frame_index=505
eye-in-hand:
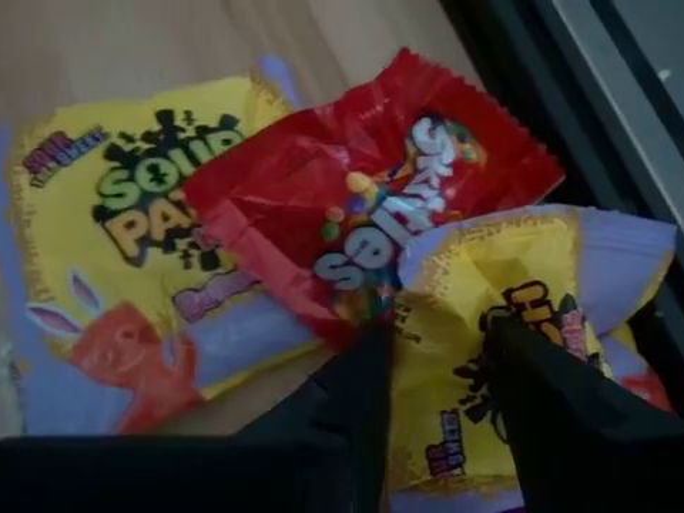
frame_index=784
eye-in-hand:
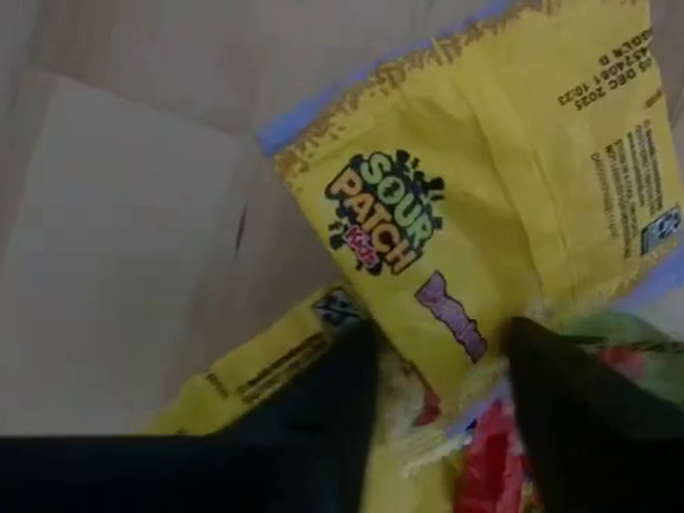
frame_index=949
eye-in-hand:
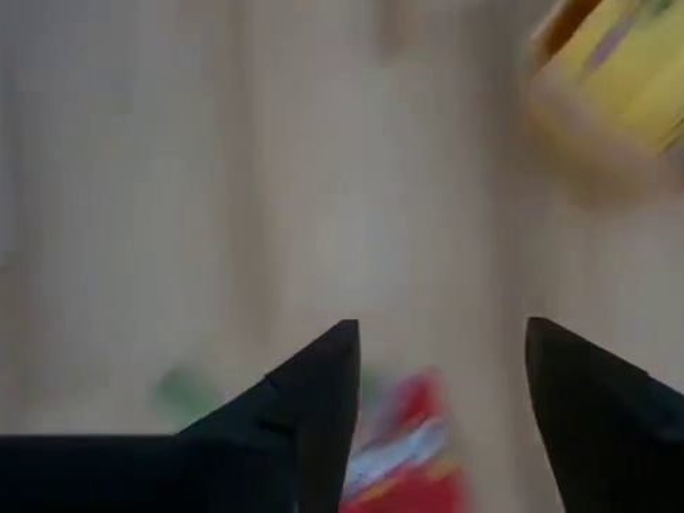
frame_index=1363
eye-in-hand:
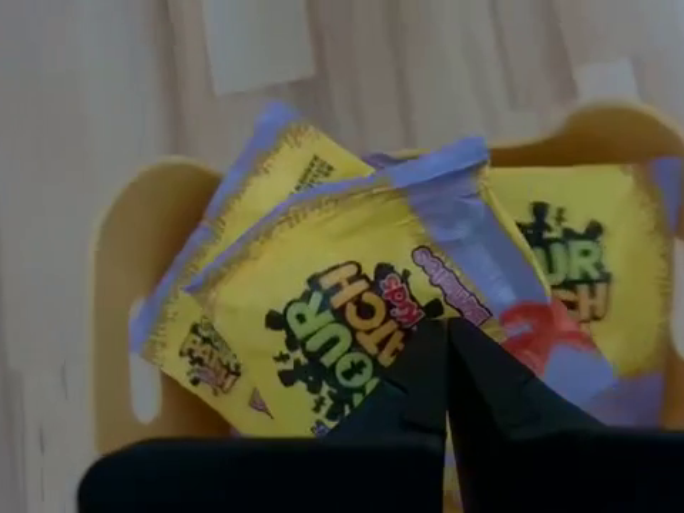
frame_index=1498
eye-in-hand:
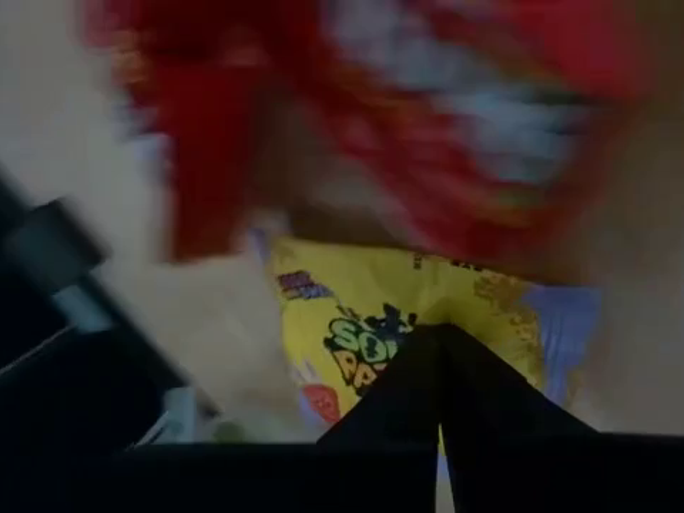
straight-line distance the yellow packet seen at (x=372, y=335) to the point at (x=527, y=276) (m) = 0.038
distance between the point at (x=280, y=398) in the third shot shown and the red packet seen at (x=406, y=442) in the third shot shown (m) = 0.165
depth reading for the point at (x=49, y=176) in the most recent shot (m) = 0.146
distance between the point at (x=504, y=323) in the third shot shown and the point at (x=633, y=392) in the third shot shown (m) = 0.159
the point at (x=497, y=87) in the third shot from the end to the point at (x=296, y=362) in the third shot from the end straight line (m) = 0.199
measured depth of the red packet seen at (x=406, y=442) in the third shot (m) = 0.215
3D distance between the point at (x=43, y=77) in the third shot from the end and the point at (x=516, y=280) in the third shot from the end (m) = 0.273
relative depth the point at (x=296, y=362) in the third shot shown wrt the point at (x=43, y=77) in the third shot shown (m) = -0.185
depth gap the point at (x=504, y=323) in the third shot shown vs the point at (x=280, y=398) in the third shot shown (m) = 0.149
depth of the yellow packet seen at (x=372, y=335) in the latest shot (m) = 0.108
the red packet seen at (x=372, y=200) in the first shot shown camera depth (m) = 0.108
